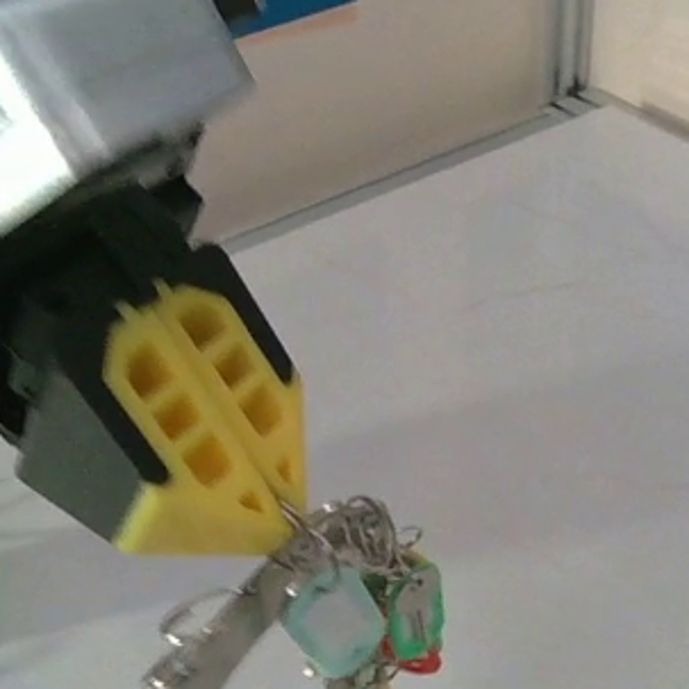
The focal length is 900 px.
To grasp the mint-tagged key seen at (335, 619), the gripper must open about 2.1 centimeters.
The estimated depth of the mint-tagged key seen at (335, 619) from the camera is 22.0 centimeters.
